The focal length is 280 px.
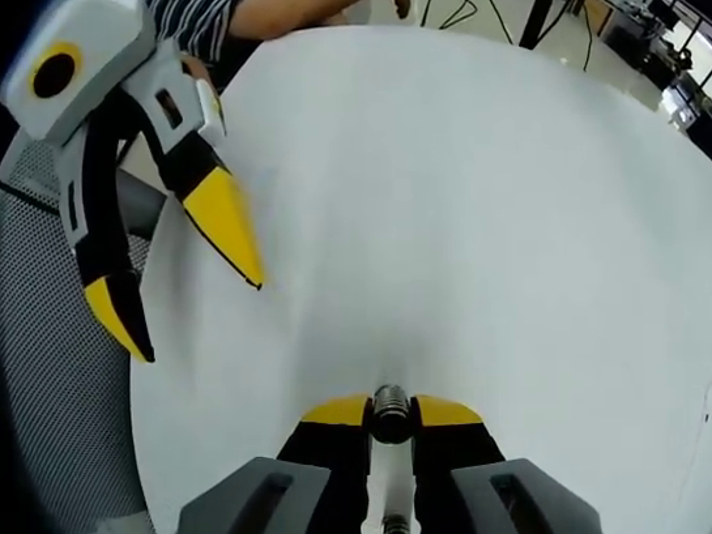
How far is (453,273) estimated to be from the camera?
153 mm

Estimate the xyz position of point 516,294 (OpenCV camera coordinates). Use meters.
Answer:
(0.096, 0.016, 0.145)

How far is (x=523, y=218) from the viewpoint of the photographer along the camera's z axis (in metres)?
0.160

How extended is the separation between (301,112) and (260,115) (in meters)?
0.041

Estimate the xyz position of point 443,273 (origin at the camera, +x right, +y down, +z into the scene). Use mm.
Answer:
(50, 4, 154)

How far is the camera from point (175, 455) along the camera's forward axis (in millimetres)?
129

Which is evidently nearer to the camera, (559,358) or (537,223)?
(559,358)

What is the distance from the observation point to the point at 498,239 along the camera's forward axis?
0.157 metres

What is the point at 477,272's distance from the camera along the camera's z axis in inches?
5.99

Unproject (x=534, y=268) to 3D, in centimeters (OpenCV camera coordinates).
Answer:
(11.2, 0.0, 14.9)

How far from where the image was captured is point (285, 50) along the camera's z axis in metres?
0.258

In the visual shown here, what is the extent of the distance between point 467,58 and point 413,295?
277mm

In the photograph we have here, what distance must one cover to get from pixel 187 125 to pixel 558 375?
232 mm

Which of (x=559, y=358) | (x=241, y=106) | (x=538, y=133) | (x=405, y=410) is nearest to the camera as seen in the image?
(x=405, y=410)

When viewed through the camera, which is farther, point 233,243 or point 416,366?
point 416,366

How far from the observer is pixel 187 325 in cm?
15.8

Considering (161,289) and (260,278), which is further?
(161,289)

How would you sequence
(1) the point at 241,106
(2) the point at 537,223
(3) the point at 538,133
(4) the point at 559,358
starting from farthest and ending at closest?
(1) the point at 241,106, (3) the point at 538,133, (2) the point at 537,223, (4) the point at 559,358

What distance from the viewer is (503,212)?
16.3cm

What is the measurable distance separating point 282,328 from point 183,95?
0.132 meters

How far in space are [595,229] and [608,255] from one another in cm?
2.3

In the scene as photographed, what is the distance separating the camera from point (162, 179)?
0.310 feet

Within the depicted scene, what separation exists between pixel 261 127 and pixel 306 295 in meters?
0.156
